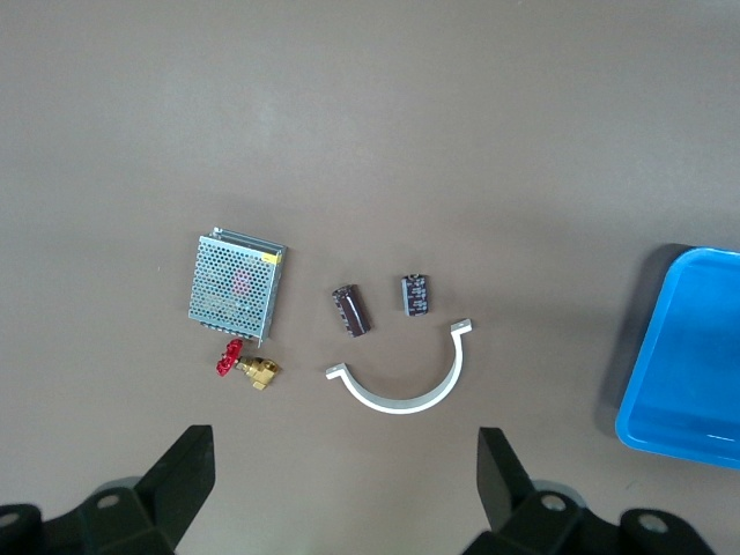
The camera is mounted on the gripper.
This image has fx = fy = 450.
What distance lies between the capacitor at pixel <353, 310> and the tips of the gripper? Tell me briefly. approx 40.2cm
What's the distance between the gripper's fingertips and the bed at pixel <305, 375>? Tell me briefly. I can't tell, because I don't see any bed.
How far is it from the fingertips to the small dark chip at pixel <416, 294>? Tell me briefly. 39.4cm in a straight line.
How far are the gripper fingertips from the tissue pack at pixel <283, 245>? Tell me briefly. There isn't a tissue pack in this view.
